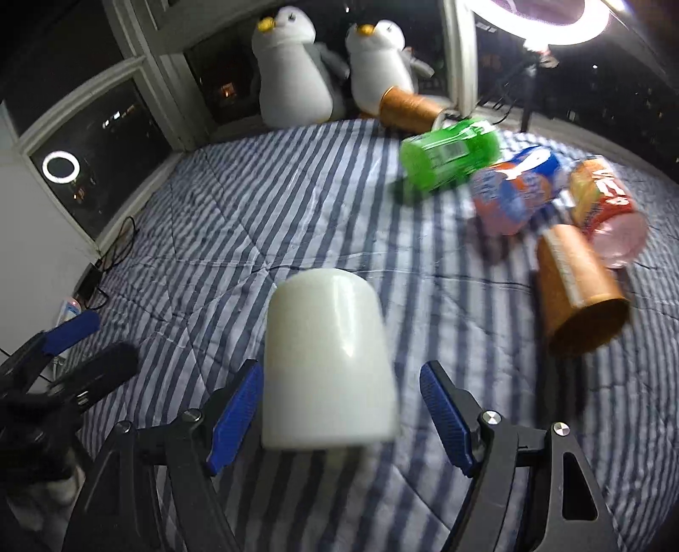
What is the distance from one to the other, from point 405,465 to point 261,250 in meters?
0.240

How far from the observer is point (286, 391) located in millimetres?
113

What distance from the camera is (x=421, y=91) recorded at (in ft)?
1.432

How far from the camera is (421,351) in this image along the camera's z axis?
179mm

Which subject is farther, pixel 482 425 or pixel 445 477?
pixel 445 477

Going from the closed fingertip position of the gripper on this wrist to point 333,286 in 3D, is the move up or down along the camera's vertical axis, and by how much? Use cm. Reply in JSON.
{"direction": "up", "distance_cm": 4.1}

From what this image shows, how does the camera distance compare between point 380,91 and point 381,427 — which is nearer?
point 381,427

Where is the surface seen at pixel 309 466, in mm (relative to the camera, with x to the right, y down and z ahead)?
(-21, 116, 149)

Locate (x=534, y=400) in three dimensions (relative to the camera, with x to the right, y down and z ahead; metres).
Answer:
(0.139, 0.075, 0.138)

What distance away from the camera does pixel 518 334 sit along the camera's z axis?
167 millimetres

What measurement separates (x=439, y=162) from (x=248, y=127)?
57.5cm

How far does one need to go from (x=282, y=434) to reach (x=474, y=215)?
0.256 m

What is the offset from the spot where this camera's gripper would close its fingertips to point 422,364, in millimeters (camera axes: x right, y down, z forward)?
(57, 12, 45)

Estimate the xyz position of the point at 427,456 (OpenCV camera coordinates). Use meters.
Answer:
(0.056, 0.104, 0.139)

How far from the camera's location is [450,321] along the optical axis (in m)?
0.187

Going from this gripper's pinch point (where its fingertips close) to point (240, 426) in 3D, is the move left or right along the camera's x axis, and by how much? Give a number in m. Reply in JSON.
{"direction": "left", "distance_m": 0.040}

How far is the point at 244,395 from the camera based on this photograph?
3.72 inches

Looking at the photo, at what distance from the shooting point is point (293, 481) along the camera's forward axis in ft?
0.473

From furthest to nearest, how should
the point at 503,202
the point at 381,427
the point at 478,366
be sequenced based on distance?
the point at 503,202 > the point at 478,366 > the point at 381,427

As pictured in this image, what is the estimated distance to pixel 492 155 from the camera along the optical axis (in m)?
0.240

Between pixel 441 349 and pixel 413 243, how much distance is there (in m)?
0.103

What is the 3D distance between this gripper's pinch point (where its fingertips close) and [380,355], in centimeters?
2.0

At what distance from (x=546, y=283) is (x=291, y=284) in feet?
0.600

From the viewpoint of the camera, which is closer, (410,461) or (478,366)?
(410,461)

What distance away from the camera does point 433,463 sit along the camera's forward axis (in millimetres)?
136

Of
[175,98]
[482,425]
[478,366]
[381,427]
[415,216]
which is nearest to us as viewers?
[482,425]

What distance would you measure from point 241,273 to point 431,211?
0.207 metres
